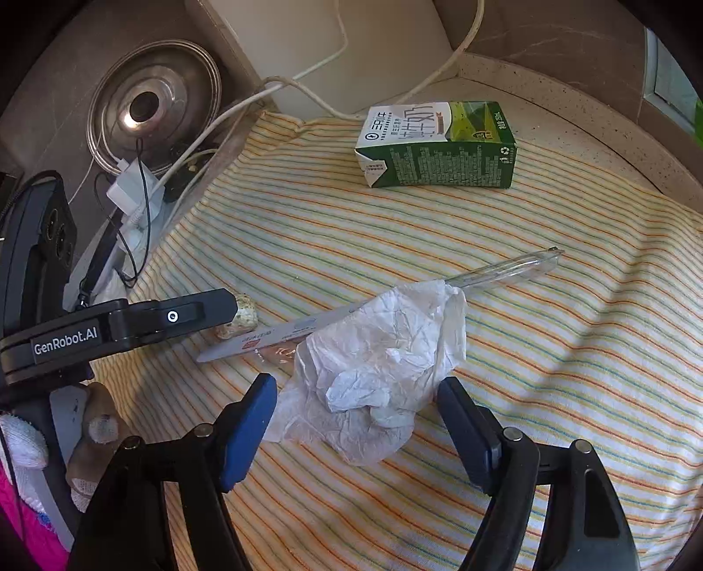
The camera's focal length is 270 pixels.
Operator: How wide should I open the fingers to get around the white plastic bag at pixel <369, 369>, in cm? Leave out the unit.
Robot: 6.1
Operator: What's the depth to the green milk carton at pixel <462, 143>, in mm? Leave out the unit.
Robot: 134
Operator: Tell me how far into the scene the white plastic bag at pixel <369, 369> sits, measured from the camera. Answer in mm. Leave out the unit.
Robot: 120
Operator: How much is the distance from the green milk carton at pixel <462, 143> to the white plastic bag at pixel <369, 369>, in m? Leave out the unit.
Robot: 0.141
